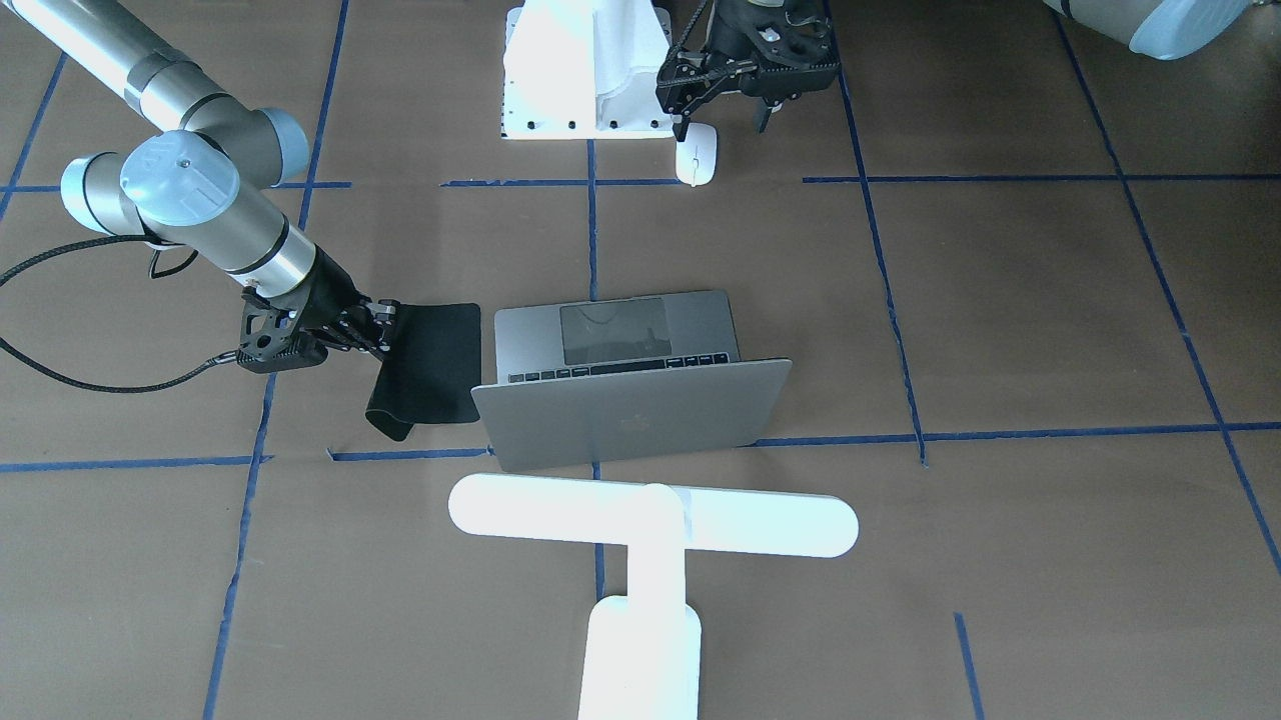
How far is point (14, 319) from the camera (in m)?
0.869
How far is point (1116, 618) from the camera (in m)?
0.780
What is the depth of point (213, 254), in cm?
60.2
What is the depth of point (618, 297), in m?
0.916
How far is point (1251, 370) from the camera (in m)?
0.923
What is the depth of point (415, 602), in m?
0.756
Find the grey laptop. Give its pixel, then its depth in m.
(622, 382), 0.653 m
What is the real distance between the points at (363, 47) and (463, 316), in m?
0.514
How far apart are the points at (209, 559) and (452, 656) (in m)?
0.295
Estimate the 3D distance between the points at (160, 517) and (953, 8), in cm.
139.4
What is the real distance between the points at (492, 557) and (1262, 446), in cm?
96.9
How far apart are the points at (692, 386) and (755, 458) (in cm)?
21.4
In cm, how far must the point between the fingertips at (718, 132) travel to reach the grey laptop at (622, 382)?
29.6
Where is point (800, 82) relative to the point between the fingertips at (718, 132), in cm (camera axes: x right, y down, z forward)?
5.0, 1.4, -16.4
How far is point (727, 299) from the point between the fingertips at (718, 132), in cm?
24.9
